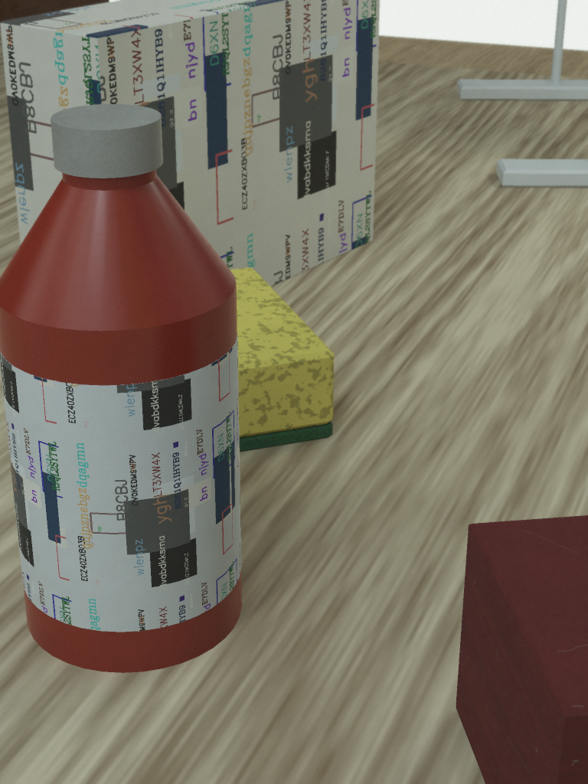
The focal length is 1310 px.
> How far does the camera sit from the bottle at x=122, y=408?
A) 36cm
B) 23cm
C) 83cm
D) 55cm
A
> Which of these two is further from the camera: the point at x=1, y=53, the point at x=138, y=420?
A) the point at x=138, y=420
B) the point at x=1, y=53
B
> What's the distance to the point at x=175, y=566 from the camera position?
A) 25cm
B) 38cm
B
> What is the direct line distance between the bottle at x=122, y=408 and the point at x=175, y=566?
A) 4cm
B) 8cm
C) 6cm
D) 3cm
C
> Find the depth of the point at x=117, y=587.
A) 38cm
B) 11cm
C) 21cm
A
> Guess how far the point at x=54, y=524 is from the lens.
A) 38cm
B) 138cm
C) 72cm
A
